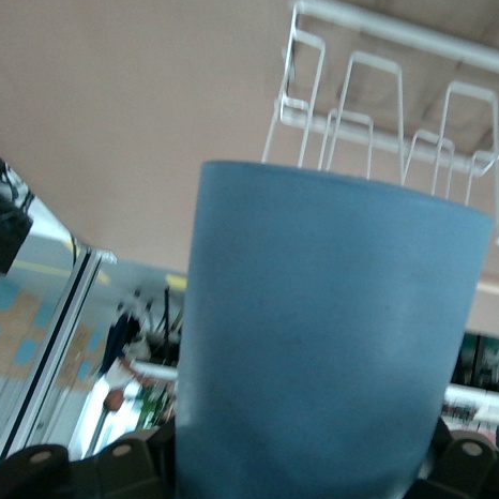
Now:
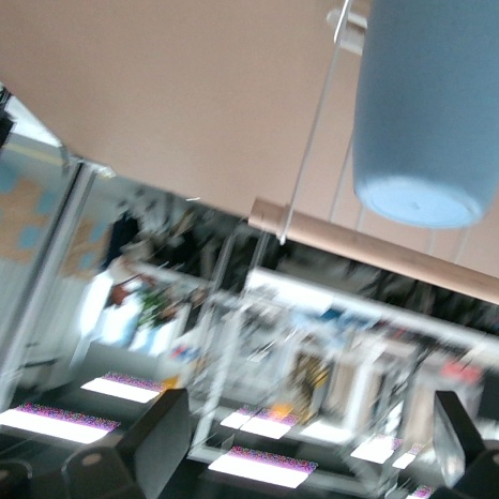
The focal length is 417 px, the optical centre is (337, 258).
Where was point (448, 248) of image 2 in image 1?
hidden
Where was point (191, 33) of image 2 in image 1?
[178, 127]
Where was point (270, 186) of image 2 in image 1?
hidden
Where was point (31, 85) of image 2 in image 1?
[52, 185]
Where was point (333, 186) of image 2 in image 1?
hidden
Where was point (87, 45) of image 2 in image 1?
[100, 147]
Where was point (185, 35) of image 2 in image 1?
[174, 129]
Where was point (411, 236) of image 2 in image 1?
hidden
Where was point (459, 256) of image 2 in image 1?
hidden
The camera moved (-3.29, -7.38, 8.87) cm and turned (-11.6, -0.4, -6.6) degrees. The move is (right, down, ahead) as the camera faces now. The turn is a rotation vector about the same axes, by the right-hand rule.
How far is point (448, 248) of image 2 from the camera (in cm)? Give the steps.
In image 1: hidden, so can't triangulate
Depth ≈ 73.5 cm
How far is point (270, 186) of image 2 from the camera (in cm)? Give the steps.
In image 1: hidden, so can't triangulate
Depth ≈ 67.0 cm
